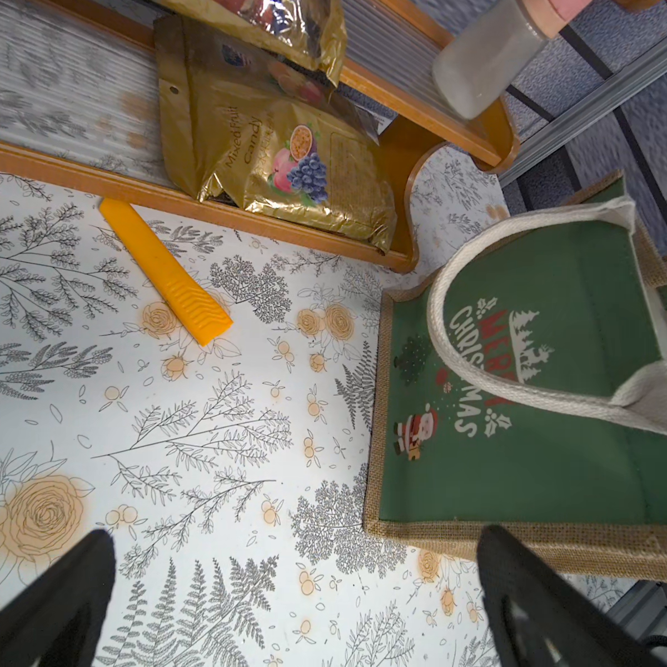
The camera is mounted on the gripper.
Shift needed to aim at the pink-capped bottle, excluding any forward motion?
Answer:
right: 16.3 cm, then up: 14.1 cm
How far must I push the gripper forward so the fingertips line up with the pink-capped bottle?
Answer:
30.6 cm
